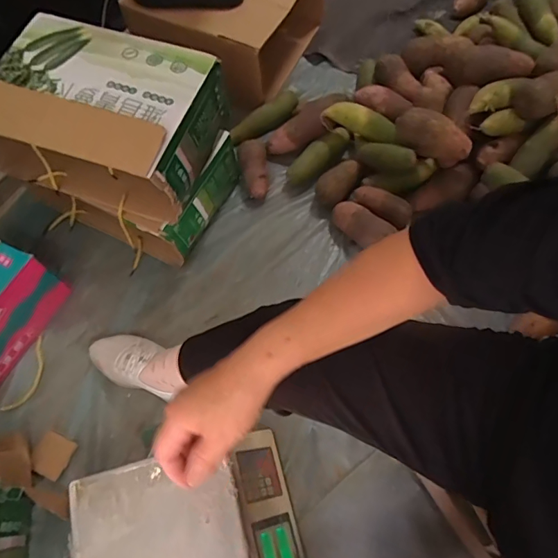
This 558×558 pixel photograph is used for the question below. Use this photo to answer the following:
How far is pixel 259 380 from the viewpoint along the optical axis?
0.348 m

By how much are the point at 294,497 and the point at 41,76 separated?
0.814m

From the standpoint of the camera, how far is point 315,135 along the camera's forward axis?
3.362 ft

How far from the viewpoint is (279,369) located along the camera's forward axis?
0.350 metres

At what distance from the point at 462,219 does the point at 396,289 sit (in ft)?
0.247

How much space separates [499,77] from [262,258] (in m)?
0.630

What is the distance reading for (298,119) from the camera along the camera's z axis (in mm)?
1087

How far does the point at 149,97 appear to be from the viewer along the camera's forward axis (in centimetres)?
76.6

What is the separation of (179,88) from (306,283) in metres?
0.435

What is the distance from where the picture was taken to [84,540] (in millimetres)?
615

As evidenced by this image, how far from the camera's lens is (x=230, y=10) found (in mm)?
1058

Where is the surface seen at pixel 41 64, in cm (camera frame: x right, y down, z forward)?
(-39.5, -35.9, 79.9)

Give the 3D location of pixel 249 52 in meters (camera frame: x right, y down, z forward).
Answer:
(-0.059, -0.486, 0.990)

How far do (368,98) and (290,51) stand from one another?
40.5 centimetres

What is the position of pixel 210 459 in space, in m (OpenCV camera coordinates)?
(-0.055, 0.147, 0.358)

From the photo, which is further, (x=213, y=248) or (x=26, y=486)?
(x=213, y=248)

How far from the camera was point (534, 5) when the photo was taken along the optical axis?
108.8cm

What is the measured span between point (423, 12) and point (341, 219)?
72.0cm

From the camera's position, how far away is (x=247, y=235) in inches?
39.61

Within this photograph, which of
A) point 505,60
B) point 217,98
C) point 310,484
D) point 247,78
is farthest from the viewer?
point 247,78

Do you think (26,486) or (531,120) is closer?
(26,486)

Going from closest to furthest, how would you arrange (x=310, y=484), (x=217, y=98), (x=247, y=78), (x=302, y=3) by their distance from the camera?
(x=310, y=484) → (x=217, y=98) → (x=247, y=78) → (x=302, y=3)

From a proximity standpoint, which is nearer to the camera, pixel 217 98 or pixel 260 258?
pixel 217 98
